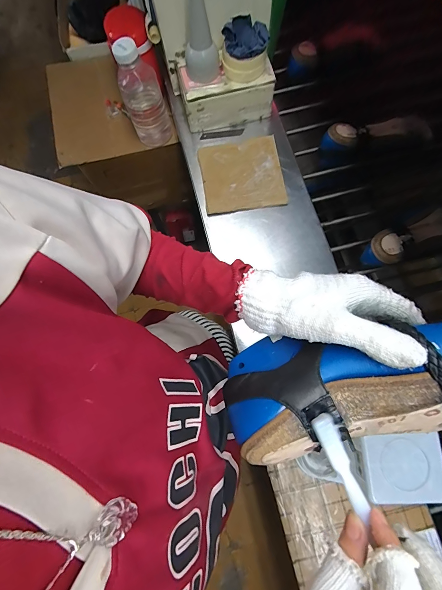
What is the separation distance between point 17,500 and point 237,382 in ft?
0.558

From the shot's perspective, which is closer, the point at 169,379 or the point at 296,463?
the point at 169,379

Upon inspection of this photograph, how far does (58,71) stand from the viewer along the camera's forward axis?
2.802 ft

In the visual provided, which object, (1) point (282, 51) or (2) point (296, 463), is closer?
(2) point (296, 463)

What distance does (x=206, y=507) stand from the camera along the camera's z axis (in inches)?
9.99

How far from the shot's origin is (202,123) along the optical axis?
2.250 ft

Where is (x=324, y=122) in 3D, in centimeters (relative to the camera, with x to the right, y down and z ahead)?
(26.5, -44.0, 76.2)

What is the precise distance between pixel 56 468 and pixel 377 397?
20.5 cm

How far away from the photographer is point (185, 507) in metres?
0.217

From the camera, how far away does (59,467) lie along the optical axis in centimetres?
14.6

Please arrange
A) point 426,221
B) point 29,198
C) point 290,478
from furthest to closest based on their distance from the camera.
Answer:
point 426,221 > point 290,478 > point 29,198

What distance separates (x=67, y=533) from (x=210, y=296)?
195mm

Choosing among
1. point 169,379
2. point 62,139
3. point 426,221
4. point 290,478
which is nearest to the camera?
point 169,379

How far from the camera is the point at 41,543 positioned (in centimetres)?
12.9

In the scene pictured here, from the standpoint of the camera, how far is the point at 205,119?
67.8cm

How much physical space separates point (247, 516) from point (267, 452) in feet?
4.176

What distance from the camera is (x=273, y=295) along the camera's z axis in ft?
0.824

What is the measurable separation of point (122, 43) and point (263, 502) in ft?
5.014

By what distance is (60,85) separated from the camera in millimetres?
832

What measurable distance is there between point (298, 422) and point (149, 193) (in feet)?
3.139

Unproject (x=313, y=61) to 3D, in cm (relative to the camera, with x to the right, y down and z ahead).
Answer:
(23.1, -58.0, 74.2)

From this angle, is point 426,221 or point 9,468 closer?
point 9,468

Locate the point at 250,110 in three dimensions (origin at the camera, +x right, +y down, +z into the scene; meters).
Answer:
(0.067, -0.419, 0.681)
